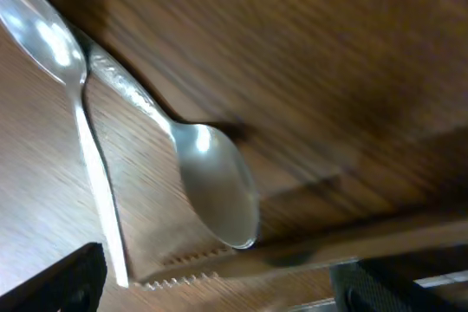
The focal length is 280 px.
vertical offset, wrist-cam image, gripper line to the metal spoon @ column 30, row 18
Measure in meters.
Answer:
Up: 0.073 m
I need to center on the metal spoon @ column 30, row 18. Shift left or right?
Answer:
Left
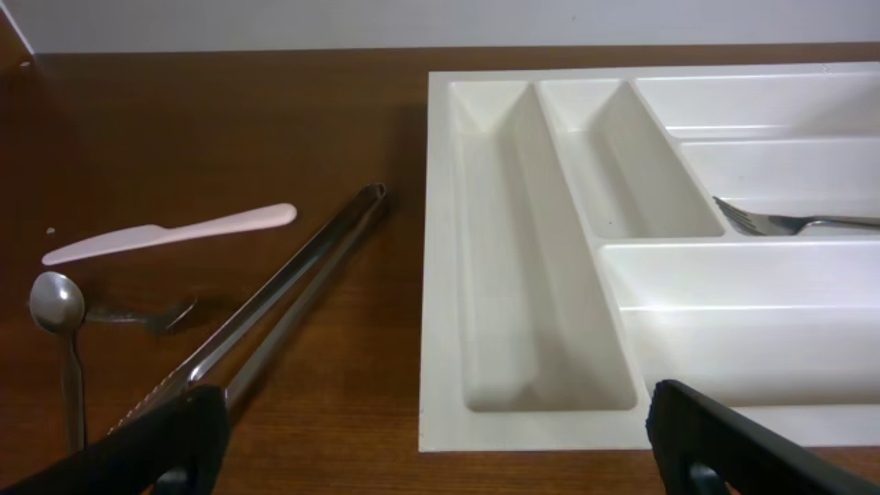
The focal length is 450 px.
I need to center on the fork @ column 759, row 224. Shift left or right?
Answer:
Right
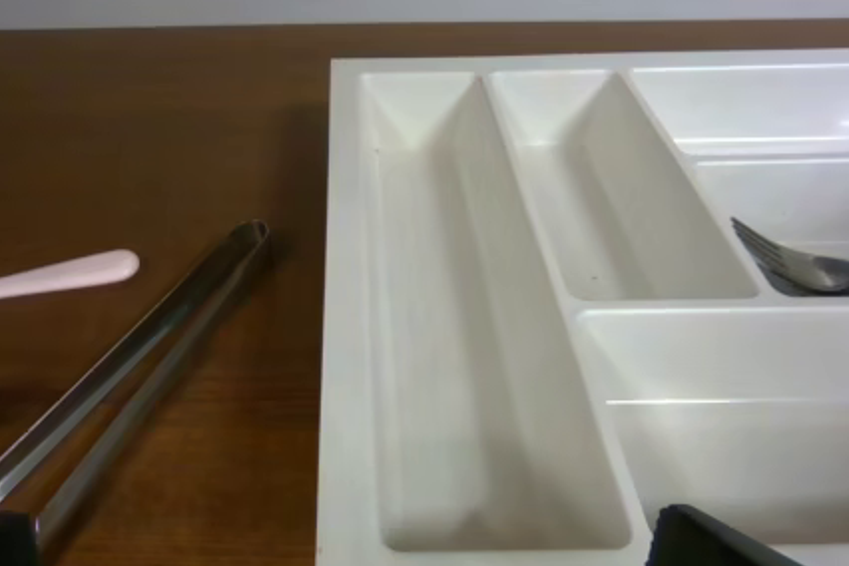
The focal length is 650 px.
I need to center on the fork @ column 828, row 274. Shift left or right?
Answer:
Right
